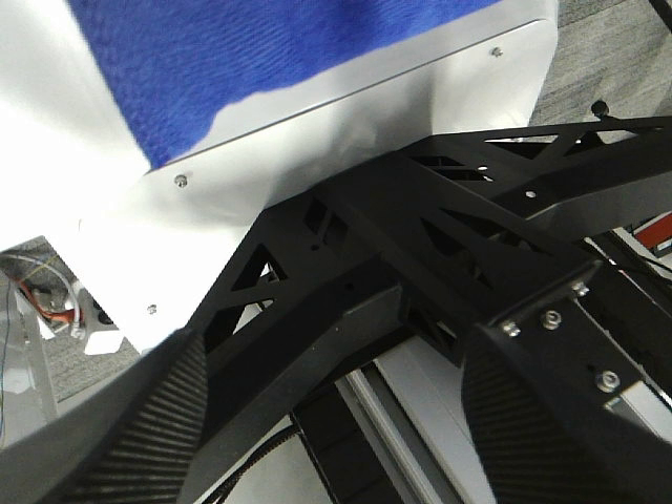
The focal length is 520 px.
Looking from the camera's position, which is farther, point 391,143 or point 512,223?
point 391,143

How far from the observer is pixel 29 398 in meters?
1.075

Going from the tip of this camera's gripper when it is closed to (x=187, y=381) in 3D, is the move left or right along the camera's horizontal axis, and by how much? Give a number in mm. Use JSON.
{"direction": "left", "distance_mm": 29}

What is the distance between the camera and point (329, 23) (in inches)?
5.19

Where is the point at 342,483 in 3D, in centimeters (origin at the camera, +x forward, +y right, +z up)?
(32.6, 0.6, -15.9)

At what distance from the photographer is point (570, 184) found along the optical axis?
14.36 inches

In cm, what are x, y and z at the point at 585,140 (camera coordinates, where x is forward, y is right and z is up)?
(39.6, 19.1, 6.7)

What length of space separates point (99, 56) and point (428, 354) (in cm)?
32.6

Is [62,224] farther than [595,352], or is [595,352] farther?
[595,352]

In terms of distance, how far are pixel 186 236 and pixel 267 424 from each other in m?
0.182

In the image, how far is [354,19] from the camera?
0.135 metres

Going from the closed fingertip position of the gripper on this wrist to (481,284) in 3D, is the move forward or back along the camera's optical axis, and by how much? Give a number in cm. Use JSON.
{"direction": "forward", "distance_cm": 17.1}

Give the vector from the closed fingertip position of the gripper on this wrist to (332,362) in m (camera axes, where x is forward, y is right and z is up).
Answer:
(0.227, -0.001, -0.058)

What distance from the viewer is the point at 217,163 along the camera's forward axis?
1.283 ft

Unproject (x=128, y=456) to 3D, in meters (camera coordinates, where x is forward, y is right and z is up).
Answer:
(0.078, -0.031, -0.034)

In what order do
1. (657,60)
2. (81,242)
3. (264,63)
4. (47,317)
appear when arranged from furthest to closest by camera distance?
1. (657,60)
2. (47,317)
3. (81,242)
4. (264,63)

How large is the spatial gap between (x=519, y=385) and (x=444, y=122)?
40.6cm

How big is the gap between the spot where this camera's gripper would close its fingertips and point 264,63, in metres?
0.076

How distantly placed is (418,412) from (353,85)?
0.248 meters

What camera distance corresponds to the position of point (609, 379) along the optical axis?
26.3 cm

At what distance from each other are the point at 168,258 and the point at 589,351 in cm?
32.0

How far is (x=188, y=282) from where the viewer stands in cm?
47.1

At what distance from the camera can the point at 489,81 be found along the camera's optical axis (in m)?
0.464

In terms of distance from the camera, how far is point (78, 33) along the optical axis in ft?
0.343

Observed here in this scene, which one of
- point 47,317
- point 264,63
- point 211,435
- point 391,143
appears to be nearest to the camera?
point 264,63

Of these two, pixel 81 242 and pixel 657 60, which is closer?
pixel 81 242
